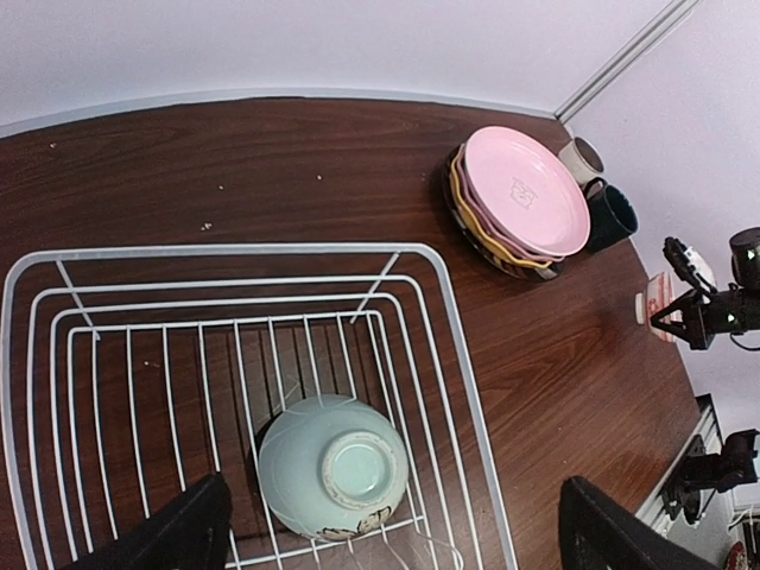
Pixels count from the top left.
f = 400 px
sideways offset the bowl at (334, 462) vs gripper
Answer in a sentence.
To line the gripper up with the bowl at (334, 462), it needs to move 3.8 centimeters left.

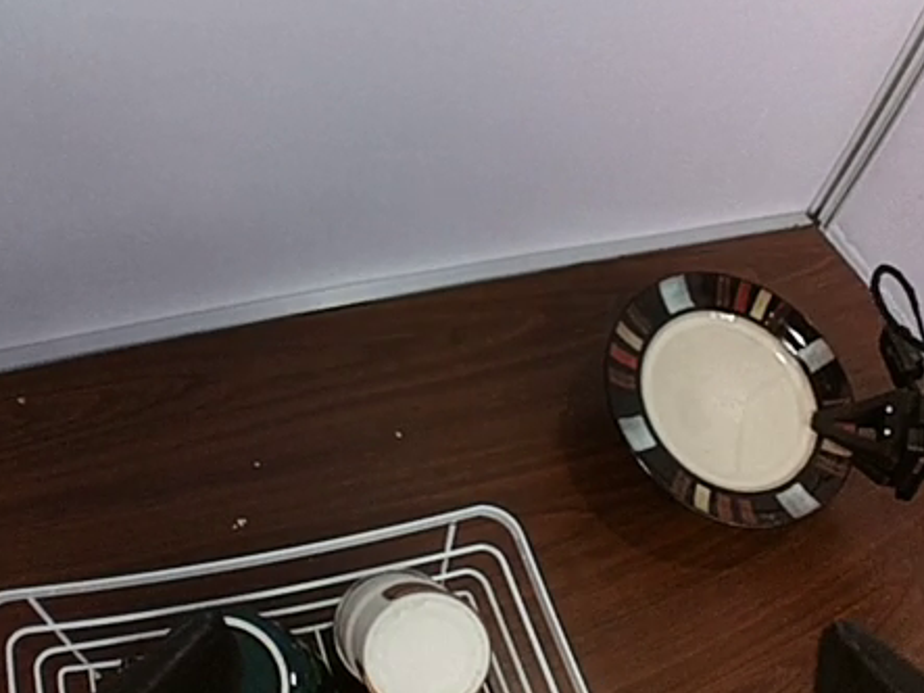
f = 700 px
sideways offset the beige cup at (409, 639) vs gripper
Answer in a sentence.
To line the gripper up with the beige cup at (409, 639), it needs to move 5.5 centimeters left.

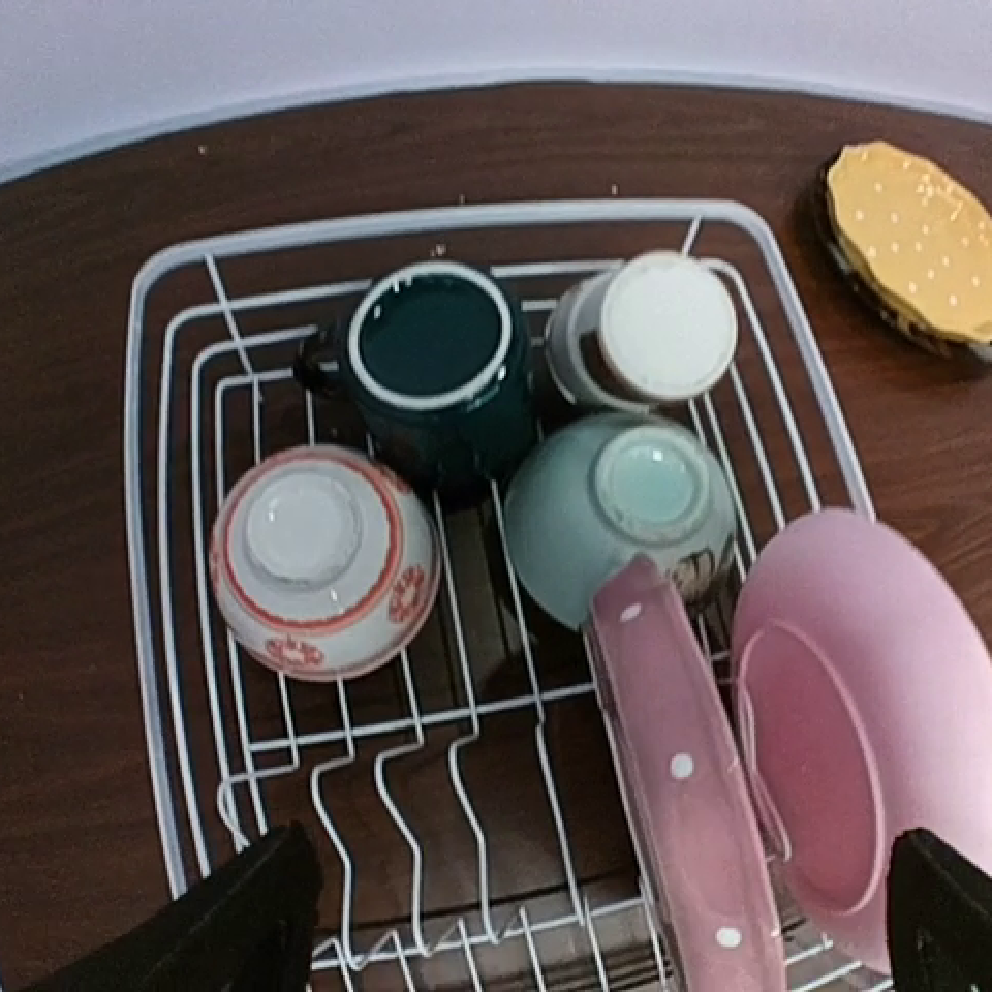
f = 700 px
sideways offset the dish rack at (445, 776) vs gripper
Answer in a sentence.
To line the gripper up with the dish rack at (445, 776), it needs to move 7.7 centimeters left.

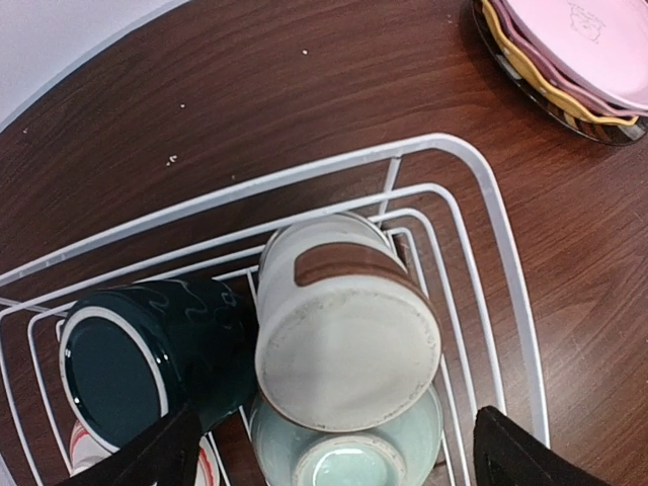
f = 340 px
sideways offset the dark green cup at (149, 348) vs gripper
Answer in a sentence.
To line the gripper up with the dark green cup at (149, 348), it needs to move 7.0 centimeters left.

